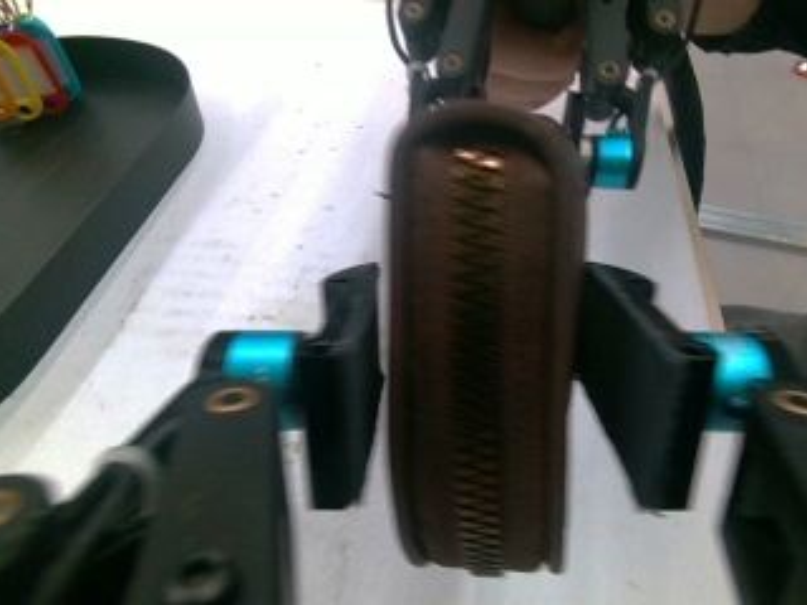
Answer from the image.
Question: What's the biggest dimension of the pouch in mm?
Answer: 82

Question: For my lab report, what is the width of the pouch in mm?
Answer: 31

Question: Checking: how far is the pouch from my camera right now in mm?
Answer: 88

